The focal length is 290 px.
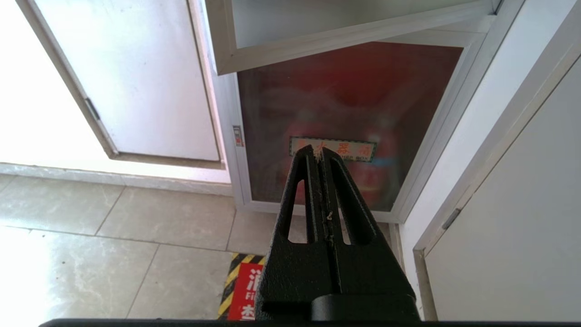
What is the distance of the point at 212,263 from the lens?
122.1cm

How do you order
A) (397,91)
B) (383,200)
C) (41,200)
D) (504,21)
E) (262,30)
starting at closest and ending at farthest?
1. (262,30)
2. (504,21)
3. (397,91)
4. (383,200)
5. (41,200)

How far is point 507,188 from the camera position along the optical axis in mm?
626

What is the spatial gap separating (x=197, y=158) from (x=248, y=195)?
0.364 metres

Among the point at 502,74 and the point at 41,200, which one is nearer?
the point at 502,74

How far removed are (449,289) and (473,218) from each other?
24.1cm

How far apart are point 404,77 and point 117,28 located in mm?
915

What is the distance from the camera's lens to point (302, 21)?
42.6 centimetres

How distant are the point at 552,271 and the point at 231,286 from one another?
0.997 m

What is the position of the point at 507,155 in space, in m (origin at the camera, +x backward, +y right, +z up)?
(-0.634, 0.472, 0.013)

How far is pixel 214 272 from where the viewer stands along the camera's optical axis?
3.913 ft

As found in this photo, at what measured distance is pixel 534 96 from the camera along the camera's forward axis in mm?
562

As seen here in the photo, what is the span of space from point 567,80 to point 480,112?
0.212 m

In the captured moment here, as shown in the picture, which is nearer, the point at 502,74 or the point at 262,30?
the point at 262,30

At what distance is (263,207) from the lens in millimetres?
1210

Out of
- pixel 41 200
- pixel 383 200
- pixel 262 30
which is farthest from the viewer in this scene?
pixel 41 200

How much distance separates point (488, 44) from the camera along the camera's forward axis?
0.648 metres

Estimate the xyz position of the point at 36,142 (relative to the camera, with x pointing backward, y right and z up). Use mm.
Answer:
(-1336, -1178, 88)

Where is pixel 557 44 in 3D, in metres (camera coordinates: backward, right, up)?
(-0.500, 0.458, 0.202)

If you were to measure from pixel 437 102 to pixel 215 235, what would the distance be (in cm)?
102.9

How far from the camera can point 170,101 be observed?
114.2 cm

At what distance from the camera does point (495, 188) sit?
664 millimetres

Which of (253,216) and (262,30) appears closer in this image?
(262,30)
